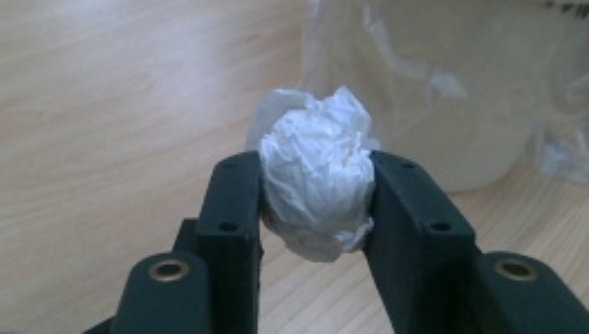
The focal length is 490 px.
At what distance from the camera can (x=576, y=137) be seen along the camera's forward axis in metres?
0.295

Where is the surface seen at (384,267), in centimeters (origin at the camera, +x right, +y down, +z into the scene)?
(1.7, 1.9, 9.3)

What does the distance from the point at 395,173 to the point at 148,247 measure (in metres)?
0.164

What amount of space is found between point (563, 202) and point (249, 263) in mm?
269

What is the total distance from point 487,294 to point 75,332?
0.178 metres

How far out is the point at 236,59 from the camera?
350 mm

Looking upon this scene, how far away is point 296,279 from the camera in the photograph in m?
0.227

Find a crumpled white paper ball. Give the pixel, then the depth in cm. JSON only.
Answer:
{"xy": [316, 171], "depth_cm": 9.6}

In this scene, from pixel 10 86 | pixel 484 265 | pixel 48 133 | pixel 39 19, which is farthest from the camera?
pixel 39 19

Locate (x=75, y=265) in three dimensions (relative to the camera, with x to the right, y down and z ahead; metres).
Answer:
(-0.100, 0.045, 0.214)

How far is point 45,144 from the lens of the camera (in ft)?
0.866

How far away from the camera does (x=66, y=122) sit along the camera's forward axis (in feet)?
0.914

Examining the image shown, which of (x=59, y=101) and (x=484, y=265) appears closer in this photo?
(x=484, y=265)

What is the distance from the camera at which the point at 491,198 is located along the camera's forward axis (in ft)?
0.931

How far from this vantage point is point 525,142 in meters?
0.264

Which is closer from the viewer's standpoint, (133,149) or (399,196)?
(399,196)

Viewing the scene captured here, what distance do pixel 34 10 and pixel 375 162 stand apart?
36.2 centimetres

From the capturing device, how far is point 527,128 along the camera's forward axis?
24.2cm
